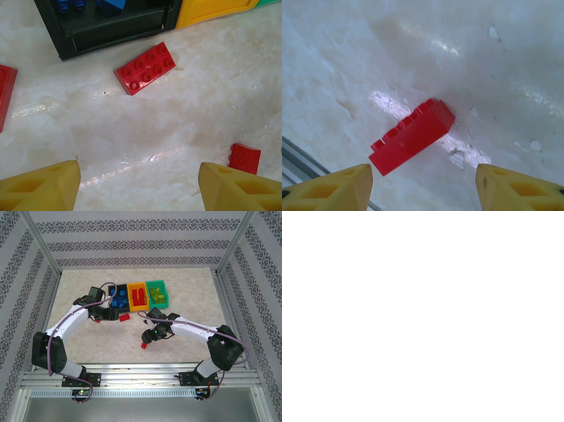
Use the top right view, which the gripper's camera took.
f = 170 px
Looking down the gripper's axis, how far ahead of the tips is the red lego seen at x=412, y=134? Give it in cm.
2.6 centimetres
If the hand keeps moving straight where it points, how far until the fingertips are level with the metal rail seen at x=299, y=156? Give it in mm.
89 millimetres
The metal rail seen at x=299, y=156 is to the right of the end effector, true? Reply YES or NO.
NO
